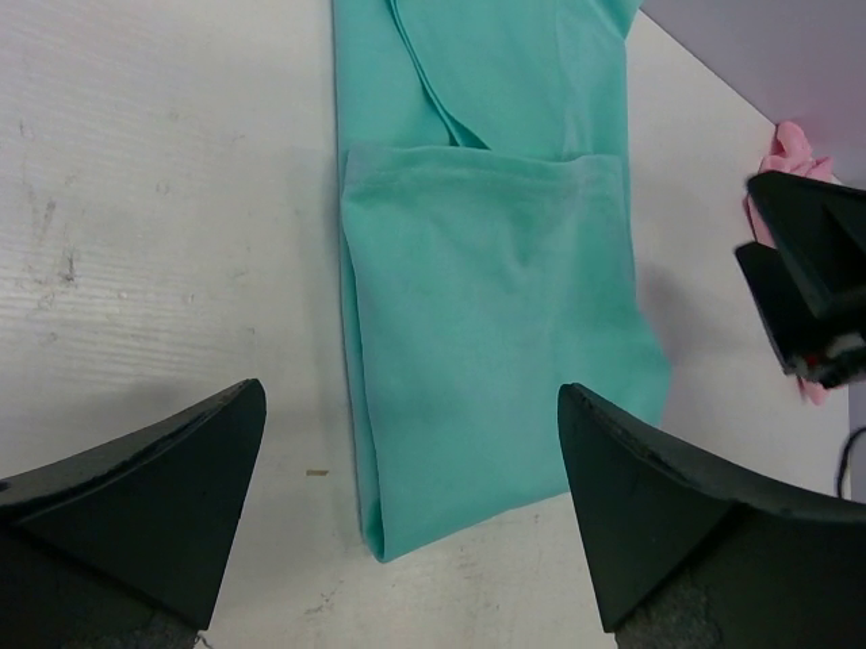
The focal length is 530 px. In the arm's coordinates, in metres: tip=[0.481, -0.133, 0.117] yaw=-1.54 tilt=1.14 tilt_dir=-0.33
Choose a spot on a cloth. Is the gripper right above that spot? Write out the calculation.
Cloth: at (489, 262)
Going straight down, the gripper lands at: (281, 392)
Gap right in the image ≈ 0.103 m
Gap up in the image ≈ 0.070 m
Image right, in the arm's axes = (cos(yaw), sin(yaw)) = (cos(-1.54), sin(-1.54)) = (0.031, -1.000)
Image up, in the arm's axes = (-sin(yaw), cos(yaw)) = (1.000, 0.031)
Move = gap right × image right + gap up × image up = 0.103 × (0.031, -1.000) + 0.070 × (1.000, 0.031) = (0.073, -0.101) m
Target = tip + move = (0.481, -0.133) + (0.073, -0.101) = (0.554, -0.234) m
Distance to move = √(0.073² + (-0.101)²) = 0.125 m
Lined up (within 0.02 m)? 0.125 ≥ 0.02, so no
